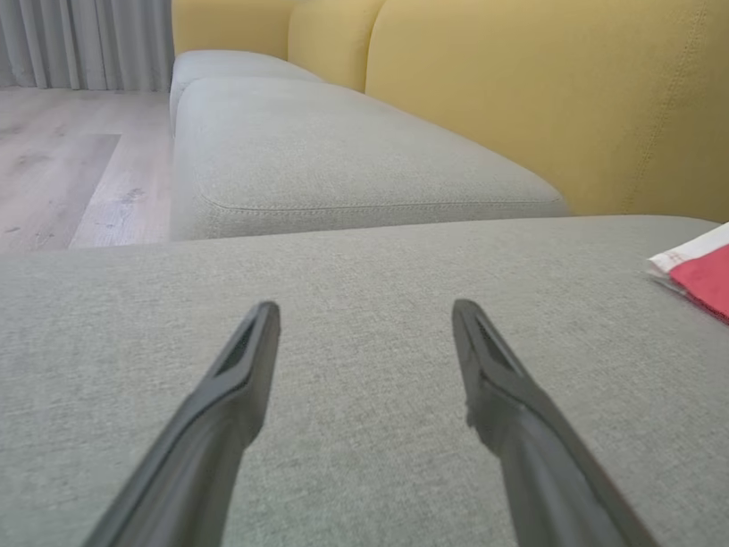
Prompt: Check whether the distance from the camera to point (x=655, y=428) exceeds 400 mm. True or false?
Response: false

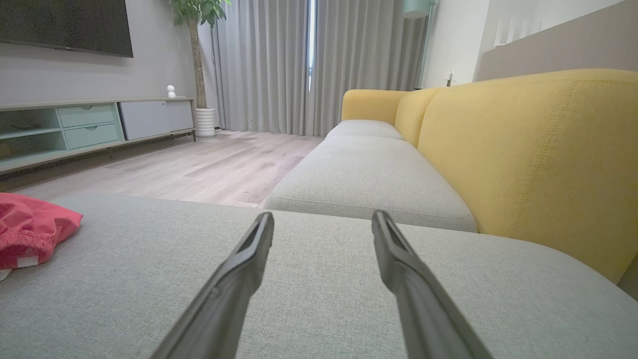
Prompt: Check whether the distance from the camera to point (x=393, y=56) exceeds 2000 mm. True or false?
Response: true

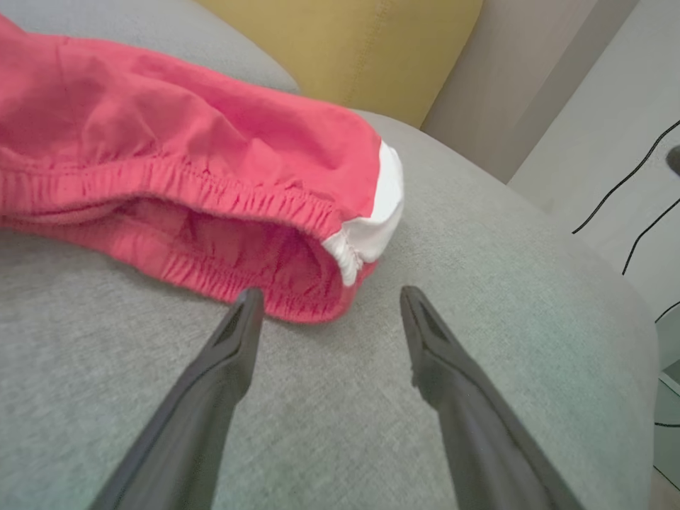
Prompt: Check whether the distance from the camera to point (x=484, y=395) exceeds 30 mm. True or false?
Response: true

